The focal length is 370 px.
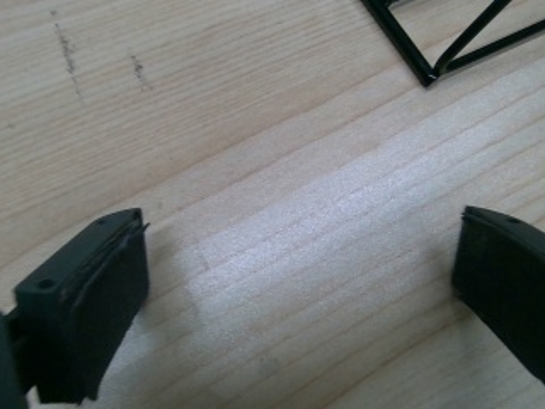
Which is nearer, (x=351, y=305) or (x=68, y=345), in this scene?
(x=68, y=345)

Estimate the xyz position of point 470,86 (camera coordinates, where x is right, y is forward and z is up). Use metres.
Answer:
(0.065, 0.123, 0.039)

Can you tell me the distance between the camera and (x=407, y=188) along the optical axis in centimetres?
11.2

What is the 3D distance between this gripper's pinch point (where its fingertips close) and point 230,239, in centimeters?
1.9

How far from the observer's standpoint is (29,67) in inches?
4.95

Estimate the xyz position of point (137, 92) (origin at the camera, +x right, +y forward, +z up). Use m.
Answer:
(-0.046, 0.123, 0.037)

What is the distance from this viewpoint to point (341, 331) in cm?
10.0

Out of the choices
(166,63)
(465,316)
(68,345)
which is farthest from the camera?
(166,63)

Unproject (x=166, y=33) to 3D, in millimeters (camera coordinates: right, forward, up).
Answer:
(-38, 130, 61)

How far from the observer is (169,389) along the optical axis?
0.317 ft

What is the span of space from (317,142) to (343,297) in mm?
48

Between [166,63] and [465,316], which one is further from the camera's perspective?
[166,63]

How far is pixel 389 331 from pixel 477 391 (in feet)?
0.084

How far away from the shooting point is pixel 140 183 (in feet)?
0.371

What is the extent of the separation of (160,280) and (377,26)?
0.111m

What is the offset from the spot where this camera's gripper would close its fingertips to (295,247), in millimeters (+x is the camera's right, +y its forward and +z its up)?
(1, -7, -5)

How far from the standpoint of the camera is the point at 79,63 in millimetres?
126

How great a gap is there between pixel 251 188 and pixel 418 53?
0.072 metres

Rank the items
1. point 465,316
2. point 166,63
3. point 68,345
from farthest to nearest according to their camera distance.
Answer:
point 166,63 > point 465,316 > point 68,345

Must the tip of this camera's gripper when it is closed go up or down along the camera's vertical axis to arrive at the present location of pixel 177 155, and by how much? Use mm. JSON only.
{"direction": "up", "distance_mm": 23}

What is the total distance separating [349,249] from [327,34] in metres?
0.075

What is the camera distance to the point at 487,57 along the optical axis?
0.412 ft

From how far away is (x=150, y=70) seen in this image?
125mm

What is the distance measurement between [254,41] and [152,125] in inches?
1.81

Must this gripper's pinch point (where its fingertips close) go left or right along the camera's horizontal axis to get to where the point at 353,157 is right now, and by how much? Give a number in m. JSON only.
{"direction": "right", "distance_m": 0.019}

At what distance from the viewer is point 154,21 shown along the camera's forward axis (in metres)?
0.131

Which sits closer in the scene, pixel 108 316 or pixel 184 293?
pixel 108 316
